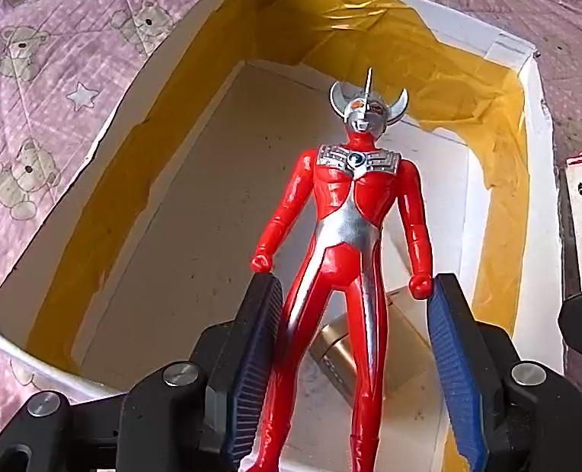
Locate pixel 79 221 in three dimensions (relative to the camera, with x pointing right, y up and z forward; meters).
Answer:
(-0.102, 0.004, 0.209)

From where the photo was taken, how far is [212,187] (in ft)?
1.082

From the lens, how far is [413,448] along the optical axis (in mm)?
261

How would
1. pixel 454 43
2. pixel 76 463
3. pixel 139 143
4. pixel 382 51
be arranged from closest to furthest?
pixel 76 463 → pixel 139 143 → pixel 454 43 → pixel 382 51

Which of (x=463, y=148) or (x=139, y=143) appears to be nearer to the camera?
(x=139, y=143)

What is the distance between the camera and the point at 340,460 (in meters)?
0.254

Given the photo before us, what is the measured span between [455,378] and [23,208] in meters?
0.308

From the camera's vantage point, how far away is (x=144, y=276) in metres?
0.289

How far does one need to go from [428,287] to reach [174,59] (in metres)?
0.204

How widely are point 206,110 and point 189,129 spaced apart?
0.104ft

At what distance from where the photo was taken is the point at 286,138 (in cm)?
36.3

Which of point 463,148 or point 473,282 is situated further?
point 463,148

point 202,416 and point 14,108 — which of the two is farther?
point 14,108

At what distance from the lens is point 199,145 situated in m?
0.345

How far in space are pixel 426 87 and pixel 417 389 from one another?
23.5cm

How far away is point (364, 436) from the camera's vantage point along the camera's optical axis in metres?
0.117

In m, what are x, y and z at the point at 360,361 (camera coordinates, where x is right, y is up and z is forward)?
(0.017, -0.033, 0.118)

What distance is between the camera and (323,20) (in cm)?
33.2

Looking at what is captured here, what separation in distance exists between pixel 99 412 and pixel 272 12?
33.4cm

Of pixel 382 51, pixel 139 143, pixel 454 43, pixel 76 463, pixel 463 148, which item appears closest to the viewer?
pixel 76 463

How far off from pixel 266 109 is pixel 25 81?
215mm

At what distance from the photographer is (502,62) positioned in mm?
310

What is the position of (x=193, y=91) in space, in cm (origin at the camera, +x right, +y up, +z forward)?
(-6.8, 9.5, 30.2)
